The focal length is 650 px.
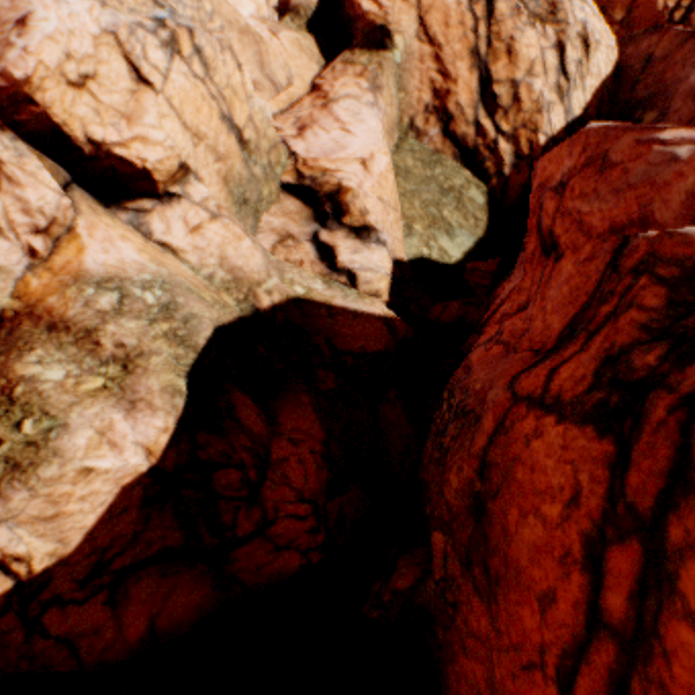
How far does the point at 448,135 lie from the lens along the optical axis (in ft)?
81.9

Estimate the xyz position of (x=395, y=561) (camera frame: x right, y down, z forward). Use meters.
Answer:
(0.99, 4.10, 12.34)

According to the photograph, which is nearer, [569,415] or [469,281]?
[569,415]

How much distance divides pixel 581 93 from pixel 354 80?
9626mm

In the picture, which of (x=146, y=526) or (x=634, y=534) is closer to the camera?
(x=634, y=534)

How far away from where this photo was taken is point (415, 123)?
82.0 ft

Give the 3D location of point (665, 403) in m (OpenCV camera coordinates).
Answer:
(2.96, 0.52, 5.64)

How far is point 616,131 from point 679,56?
20195 millimetres

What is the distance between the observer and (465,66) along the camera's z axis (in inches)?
976

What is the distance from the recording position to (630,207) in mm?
9152

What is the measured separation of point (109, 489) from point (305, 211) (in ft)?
33.6

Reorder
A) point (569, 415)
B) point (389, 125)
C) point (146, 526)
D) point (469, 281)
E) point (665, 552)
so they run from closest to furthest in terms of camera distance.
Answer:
point (665, 552) → point (569, 415) → point (146, 526) → point (469, 281) → point (389, 125)

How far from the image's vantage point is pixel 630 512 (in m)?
6.08

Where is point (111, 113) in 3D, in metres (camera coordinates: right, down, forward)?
(-4.42, -4.53, 13.97)

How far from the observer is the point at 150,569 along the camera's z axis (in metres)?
11.5

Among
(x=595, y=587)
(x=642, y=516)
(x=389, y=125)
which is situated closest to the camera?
(x=642, y=516)

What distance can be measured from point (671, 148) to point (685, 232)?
213cm

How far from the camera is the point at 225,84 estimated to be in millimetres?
16658

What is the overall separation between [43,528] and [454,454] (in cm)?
652

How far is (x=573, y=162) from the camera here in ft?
35.0

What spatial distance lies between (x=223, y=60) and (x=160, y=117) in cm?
318

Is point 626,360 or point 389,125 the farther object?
point 389,125

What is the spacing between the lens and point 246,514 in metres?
12.3
